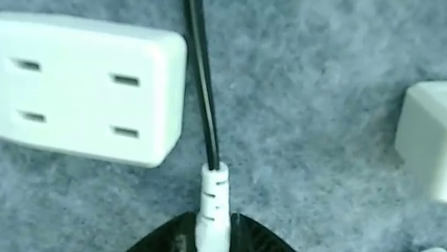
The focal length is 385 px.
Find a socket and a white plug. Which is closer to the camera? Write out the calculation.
Socket: pixel (68, 88), depth ≈ 8.8 cm
White plug: pixel (211, 246), depth ≈ 11.2 cm
Comparison: 8.8 < 11.2
Answer: socket
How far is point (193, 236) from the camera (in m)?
0.11
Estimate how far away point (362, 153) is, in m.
0.12
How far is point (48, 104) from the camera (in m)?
0.09
